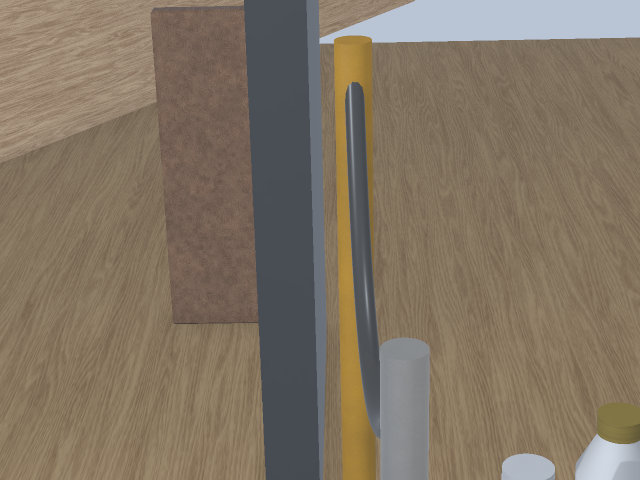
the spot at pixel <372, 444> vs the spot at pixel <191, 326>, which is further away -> the spot at pixel <191, 326>
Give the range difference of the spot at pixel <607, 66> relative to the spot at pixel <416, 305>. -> 181 cm
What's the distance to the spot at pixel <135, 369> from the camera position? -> 266 cm
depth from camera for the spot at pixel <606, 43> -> 503 cm
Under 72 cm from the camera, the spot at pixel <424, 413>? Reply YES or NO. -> YES
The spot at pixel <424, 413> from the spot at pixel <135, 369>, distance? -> 227 cm
